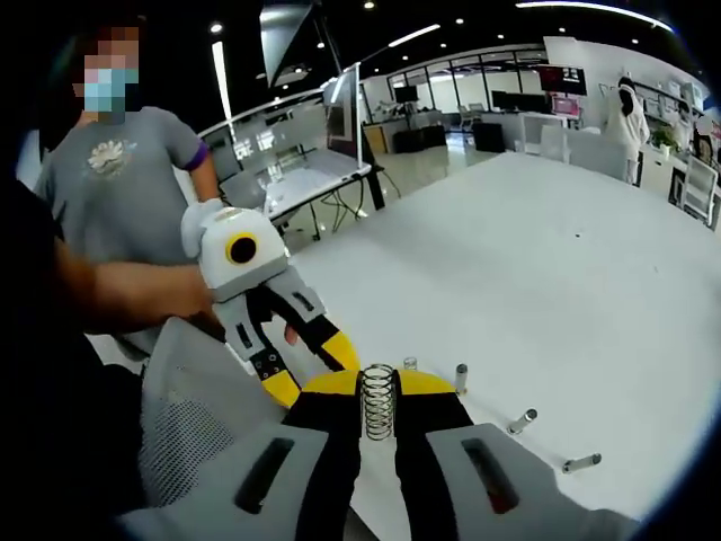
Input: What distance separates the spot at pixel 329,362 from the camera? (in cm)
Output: 16.7 centimeters.
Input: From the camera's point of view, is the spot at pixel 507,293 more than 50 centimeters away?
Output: No.
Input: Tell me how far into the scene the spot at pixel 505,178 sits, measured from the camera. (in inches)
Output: 27.2 inches.
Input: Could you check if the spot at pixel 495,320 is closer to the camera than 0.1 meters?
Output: No.
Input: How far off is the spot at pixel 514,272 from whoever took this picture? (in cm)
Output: 35.3 centimeters.
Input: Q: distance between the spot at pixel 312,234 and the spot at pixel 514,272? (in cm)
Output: 223.8 centimeters.
